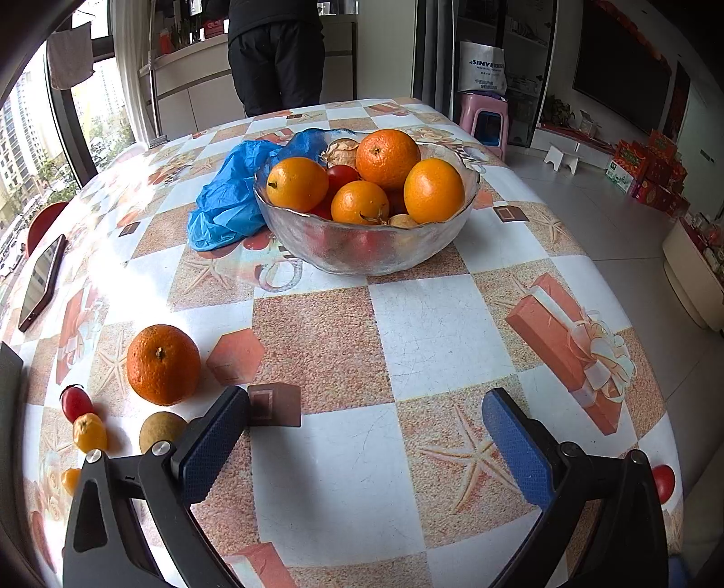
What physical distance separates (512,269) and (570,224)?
1474 millimetres

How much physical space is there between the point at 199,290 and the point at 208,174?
185 mm

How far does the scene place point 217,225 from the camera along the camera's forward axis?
0.164m

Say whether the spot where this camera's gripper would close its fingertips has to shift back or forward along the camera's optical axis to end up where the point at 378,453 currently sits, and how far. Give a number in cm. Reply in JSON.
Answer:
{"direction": "back", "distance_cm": 3.0}

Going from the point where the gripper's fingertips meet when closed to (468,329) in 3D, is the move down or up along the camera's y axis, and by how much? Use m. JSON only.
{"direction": "up", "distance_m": 0.024}

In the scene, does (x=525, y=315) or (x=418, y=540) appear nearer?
(x=418, y=540)

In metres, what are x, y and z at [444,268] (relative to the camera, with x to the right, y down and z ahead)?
(0.047, -0.024, 0.158)

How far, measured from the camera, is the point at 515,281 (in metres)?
0.150

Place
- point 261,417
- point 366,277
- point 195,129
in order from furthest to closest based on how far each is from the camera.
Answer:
point 195,129
point 366,277
point 261,417

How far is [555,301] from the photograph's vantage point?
138 mm

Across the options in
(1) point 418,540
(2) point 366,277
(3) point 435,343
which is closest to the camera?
(1) point 418,540

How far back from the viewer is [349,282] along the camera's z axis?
0.152 metres

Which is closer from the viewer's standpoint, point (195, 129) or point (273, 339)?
point (273, 339)

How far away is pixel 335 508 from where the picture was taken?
0.086 m

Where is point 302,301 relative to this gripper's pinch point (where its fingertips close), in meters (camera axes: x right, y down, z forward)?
(-0.032, -0.039, 0.014)

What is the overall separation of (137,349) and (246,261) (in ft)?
0.294

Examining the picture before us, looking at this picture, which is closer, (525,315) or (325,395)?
(325,395)

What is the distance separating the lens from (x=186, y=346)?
10.8cm

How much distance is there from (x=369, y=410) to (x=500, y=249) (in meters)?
0.131

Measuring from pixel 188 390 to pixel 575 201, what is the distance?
6.586 feet

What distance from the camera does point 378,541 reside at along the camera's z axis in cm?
7.8

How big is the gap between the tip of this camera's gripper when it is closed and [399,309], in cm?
4.0

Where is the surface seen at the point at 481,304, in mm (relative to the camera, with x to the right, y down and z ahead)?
(63, -3, 142)

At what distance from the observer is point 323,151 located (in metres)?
0.171

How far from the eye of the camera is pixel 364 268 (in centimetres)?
13.5

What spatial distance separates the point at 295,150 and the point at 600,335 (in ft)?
0.743

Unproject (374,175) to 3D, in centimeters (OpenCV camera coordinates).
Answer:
(0.5, -7.6, 14.4)
